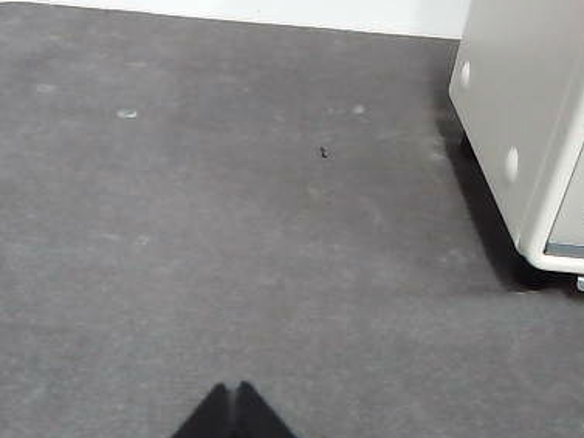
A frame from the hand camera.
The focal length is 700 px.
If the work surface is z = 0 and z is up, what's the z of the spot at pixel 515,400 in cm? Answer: 0.0 centimeters
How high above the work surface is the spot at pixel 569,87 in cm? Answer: 11.0 centimeters
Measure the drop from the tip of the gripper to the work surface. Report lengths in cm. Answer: 11.8 centimeters
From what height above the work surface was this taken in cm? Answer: 21.1 centimeters
